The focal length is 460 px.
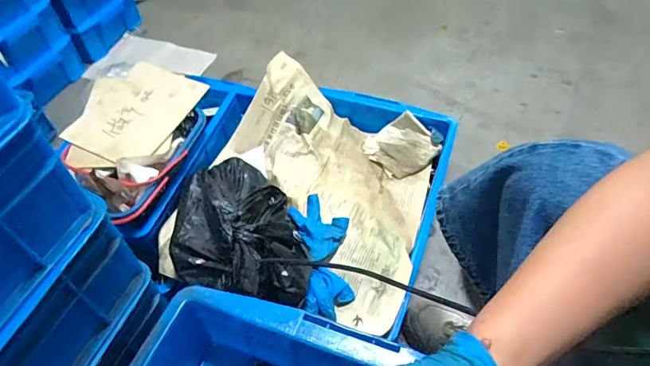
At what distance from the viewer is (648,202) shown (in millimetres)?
289

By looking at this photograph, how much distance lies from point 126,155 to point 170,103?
117 mm

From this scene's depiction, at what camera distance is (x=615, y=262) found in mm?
287

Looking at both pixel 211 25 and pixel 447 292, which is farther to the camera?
pixel 211 25

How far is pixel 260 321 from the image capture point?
0.438m

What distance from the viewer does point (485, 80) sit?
45.27 inches

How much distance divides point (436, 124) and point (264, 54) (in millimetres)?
557

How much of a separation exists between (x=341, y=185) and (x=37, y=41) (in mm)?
842

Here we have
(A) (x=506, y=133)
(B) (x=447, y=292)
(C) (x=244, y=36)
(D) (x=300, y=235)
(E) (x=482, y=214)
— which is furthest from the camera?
(C) (x=244, y=36)

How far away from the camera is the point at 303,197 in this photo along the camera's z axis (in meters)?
0.755

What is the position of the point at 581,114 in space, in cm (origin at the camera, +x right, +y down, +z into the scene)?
(60.3, -16.2, 107.7)

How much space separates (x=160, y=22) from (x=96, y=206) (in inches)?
43.66

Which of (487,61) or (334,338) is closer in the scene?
(334,338)

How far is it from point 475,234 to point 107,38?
3.854ft

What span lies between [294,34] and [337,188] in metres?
0.651

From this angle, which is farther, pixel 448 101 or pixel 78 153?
pixel 448 101

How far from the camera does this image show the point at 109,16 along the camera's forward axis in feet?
4.131

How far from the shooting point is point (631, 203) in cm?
29.2

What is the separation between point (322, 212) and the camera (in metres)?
0.719

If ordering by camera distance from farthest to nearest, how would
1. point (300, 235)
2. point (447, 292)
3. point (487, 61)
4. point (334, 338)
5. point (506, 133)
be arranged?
point (487, 61)
point (506, 133)
point (447, 292)
point (300, 235)
point (334, 338)

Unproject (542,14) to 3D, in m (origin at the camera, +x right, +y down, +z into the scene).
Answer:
(0.647, -0.502, 1.364)

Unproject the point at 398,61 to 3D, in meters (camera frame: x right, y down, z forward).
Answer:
(0.191, -0.314, 1.183)

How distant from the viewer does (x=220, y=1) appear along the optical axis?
137.2 centimetres
